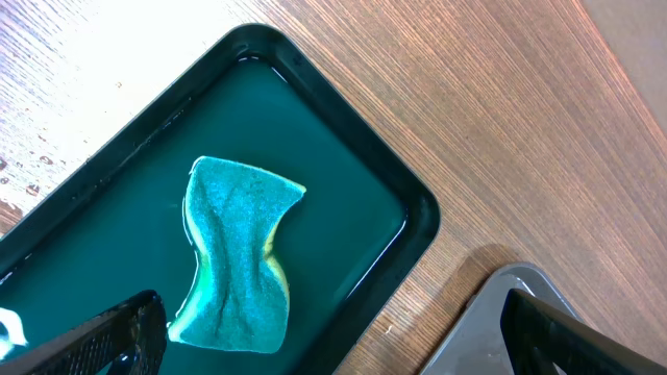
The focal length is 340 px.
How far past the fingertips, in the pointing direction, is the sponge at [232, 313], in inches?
3.0 inches
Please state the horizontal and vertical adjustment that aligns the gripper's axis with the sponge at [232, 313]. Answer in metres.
left: 0.059 metres, down: 0.081 metres
